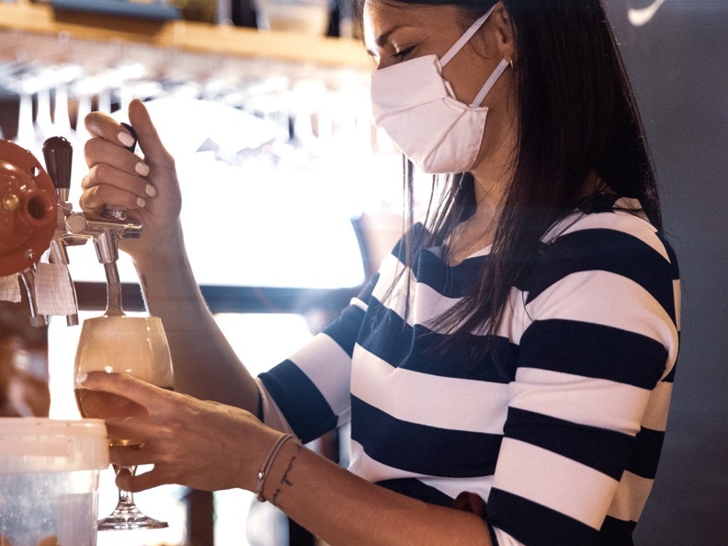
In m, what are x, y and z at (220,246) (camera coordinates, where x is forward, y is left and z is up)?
(2.78, 0.36, 0.07)

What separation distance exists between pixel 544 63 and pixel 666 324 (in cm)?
32

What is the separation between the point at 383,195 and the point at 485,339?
2138 mm

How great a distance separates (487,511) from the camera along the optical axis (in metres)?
1.03

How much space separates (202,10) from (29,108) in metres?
0.69

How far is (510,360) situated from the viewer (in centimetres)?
112

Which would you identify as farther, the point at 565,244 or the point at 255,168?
the point at 255,168

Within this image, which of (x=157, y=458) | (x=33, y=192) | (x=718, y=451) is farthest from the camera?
(x=718, y=451)

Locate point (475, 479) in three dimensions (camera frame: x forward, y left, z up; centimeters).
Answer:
(113, -11, -21)

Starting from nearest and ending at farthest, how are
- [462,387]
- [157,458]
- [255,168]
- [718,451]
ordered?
[157,458], [462,387], [718,451], [255,168]

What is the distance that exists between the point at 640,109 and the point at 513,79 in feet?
1.37

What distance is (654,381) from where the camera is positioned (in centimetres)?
103

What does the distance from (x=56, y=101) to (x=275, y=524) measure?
128 centimetres

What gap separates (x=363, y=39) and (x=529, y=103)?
0.25 meters

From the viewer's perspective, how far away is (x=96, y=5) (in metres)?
2.56

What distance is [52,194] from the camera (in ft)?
2.26

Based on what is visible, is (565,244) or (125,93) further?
(125,93)

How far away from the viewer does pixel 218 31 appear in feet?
9.07

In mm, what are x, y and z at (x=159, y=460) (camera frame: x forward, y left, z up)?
(950, 174, -160)

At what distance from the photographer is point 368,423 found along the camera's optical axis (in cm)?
123

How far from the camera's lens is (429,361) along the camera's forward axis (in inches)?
46.0

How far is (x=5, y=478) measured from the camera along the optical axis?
74 centimetres

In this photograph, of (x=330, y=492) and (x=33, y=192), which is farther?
(x=330, y=492)
